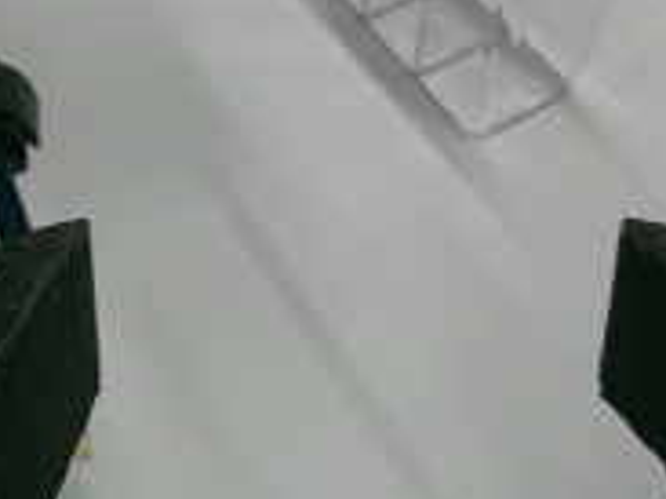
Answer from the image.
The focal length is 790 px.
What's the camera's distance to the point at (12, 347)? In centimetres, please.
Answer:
It's roughly 7.2 centimetres from the lens.
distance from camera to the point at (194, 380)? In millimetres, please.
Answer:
Maybe 280 millimetres.
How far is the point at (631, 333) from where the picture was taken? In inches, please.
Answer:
It's 3.9 inches away.
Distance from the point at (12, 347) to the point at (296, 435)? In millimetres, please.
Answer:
roughly 208 millimetres
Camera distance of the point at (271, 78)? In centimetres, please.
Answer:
35.1 centimetres or so.
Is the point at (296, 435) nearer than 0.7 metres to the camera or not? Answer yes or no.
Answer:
yes
